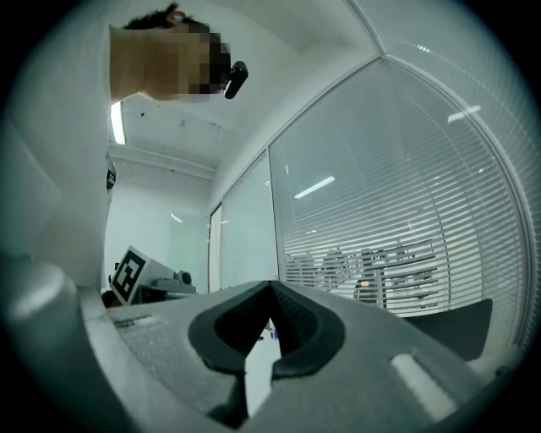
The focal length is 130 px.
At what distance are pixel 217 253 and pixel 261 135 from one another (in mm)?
1833

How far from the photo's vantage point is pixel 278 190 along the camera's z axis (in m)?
0.987

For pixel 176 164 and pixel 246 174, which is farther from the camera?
pixel 176 164

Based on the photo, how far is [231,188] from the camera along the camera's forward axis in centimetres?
184.9

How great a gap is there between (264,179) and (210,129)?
1936 millimetres

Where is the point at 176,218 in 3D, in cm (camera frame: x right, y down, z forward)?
(-206.7, 4.8, 240.1)

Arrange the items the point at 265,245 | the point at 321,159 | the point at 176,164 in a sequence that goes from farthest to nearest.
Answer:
1. the point at 176,164
2. the point at 265,245
3. the point at 321,159

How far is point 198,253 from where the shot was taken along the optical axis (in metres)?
2.477

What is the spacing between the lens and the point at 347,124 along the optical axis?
1.912 feet

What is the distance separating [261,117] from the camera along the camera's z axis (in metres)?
1.465

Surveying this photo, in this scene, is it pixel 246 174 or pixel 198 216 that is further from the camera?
pixel 198 216

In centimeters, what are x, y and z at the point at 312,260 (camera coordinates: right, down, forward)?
(22.4, 23.9, 65.9)

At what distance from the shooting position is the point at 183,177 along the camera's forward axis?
2689 mm

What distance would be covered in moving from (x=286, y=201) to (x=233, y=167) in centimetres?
138.3

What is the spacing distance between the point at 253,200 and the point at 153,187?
105.56 inches

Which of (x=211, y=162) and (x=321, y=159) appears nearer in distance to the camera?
(x=321, y=159)

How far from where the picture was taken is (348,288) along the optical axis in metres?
0.475

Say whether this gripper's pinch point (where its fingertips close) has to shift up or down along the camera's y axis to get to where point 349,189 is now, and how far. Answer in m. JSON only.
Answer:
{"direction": "up", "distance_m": 0.182}

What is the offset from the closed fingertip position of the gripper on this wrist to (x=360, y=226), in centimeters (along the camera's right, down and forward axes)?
(40.0, -1.0, 38.9)

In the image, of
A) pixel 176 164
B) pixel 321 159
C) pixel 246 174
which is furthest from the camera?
pixel 176 164

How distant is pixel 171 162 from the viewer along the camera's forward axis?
7.727 feet

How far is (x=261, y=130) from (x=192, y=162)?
2078 millimetres

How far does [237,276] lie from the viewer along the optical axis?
4.219ft

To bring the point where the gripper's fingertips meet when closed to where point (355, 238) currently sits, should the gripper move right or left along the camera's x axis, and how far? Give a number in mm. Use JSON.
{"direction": "right", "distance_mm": 381}

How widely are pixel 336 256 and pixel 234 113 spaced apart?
2.570m

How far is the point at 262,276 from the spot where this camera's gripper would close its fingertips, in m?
0.957

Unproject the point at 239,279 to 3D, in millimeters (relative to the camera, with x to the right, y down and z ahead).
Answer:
(-332, 663, 1239)
